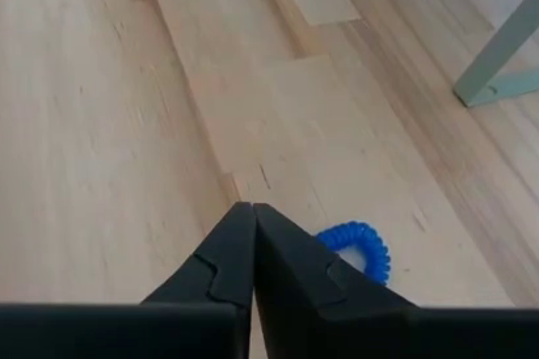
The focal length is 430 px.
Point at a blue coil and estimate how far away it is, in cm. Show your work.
Position in the image: (354, 233)
Edges: (336, 226), (390, 267)
Size in the image = sqrt((390 - 336)^2 + (267 - 226)^2) = 68 px
Physical size: about 3.0 cm
Depth = focal length * physical size / size in the image = 430 * 3.0 / 68 = 19.0 cm
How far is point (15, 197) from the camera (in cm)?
19.7
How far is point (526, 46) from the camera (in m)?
0.30
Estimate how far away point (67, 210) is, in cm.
19.7
